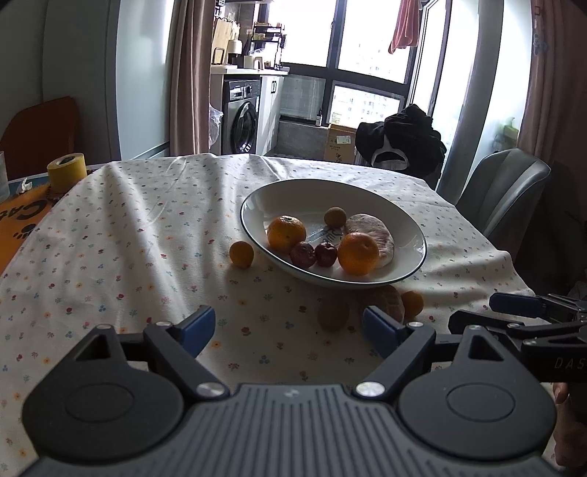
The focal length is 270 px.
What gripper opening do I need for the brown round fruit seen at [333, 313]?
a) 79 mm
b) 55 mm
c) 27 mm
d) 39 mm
c) 27 mm
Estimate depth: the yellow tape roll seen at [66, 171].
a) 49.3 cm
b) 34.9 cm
b) 34.9 cm
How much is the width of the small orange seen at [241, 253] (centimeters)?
2.5 cm
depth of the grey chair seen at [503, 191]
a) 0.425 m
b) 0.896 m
b) 0.896 m
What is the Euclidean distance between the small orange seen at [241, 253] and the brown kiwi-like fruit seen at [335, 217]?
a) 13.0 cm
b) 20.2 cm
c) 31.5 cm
a) 13.0 cm
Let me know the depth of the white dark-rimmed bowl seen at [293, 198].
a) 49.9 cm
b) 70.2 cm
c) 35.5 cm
c) 35.5 cm
